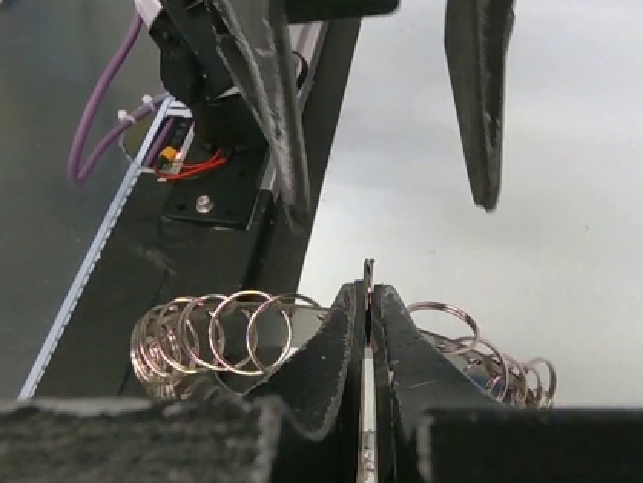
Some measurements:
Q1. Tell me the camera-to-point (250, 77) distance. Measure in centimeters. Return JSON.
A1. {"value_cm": 15.6}

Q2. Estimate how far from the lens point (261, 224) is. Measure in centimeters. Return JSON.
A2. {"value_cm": 48.9}

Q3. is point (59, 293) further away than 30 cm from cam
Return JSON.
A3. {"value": true}

